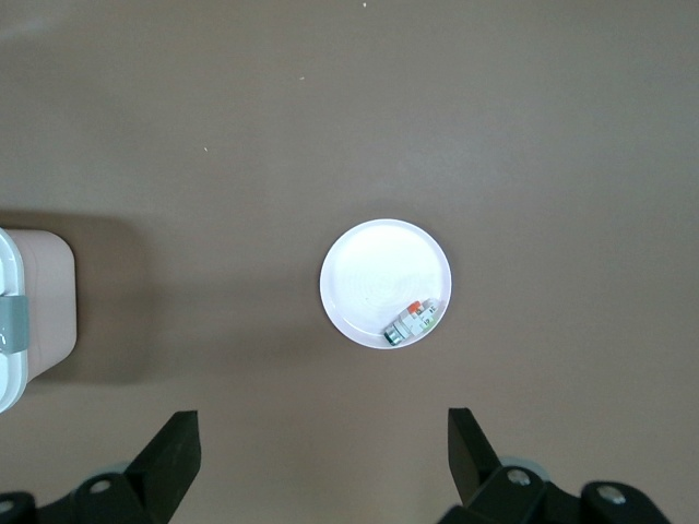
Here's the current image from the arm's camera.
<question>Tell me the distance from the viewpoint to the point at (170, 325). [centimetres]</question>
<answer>62.4 centimetres.</answer>
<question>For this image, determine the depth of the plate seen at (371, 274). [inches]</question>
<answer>23.8 inches.</answer>
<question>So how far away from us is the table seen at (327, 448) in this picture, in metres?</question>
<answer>0.640 metres.</answer>
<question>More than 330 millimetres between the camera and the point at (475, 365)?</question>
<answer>Yes.</answer>
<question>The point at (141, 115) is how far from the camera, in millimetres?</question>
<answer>590 millimetres.</answer>
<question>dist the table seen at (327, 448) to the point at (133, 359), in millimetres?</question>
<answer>321 millimetres.</answer>
